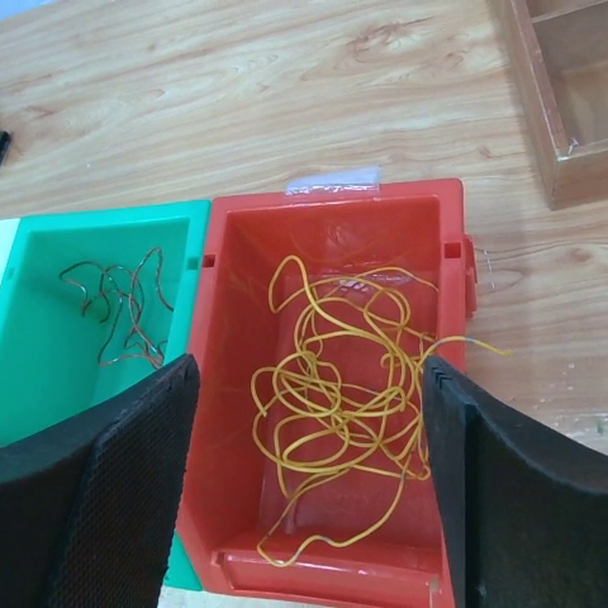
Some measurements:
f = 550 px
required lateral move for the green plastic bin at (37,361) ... Left
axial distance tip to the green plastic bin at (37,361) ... 9 cm
